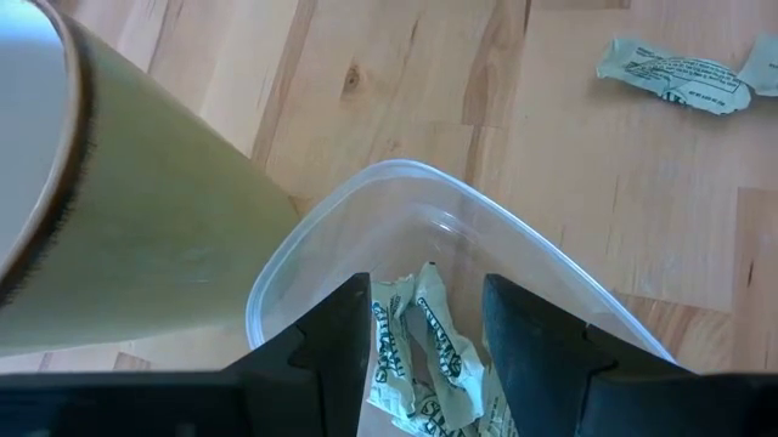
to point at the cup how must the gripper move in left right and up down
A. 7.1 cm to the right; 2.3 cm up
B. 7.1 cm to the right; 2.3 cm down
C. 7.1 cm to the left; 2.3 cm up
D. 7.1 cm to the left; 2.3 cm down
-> C. 7.1 cm to the left; 2.3 cm up
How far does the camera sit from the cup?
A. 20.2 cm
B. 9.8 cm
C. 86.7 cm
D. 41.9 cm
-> B. 9.8 cm
